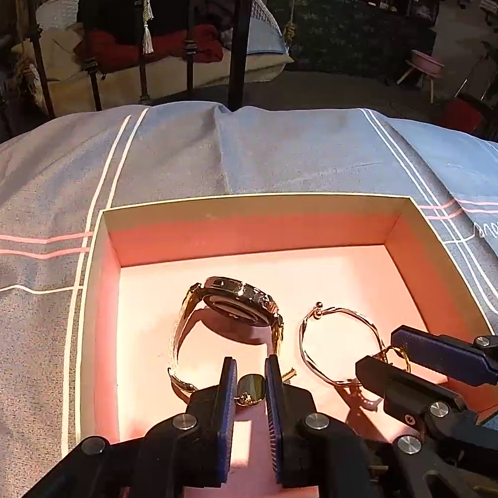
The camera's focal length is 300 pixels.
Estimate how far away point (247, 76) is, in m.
1.026
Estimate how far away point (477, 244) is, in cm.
22.5
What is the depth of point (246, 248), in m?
0.192
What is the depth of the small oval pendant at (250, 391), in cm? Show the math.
True span ≈ 1.4 cm
Opposite edges: (250, 374), (250, 406)
Apparent span = 406 - 374 = 32 px
Depth = focal length × true span / apparent span = 300 × 1.4 / 32 = 13.1 cm
